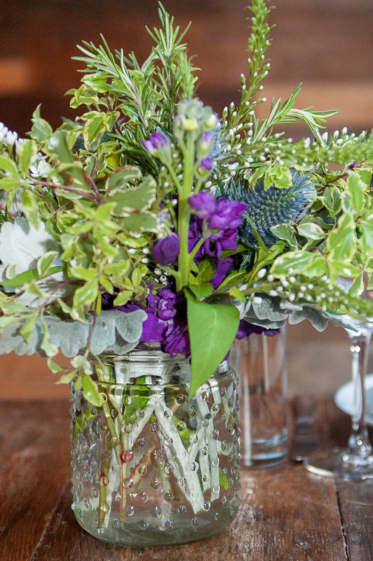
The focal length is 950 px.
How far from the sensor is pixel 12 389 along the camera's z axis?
128 cm

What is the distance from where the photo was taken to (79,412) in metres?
0.71

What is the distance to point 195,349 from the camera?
2.04ft

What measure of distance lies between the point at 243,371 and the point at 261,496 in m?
0.12

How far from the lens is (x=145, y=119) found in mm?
687

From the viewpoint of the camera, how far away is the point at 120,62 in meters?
0.69

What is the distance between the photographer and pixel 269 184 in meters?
0.66

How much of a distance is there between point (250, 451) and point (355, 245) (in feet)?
0.98

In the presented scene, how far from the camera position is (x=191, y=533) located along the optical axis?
0.71 meters

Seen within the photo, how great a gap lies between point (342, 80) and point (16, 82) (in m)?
0.80

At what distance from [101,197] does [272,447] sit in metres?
0.37

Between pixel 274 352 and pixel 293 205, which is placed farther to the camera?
pixel 274 352

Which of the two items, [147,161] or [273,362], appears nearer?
[147,161]

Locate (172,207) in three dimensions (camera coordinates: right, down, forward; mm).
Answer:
(-9, -50, 654)

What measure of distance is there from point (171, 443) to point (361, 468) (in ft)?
0.88

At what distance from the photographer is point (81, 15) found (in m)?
2.30

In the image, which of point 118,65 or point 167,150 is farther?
point 118,65

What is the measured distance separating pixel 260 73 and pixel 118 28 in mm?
1709

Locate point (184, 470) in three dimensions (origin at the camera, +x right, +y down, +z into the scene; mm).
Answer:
(-1, 135, 686)

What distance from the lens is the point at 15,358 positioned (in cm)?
137

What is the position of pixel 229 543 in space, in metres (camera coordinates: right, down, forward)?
(0.03, 0.19, 0.72)
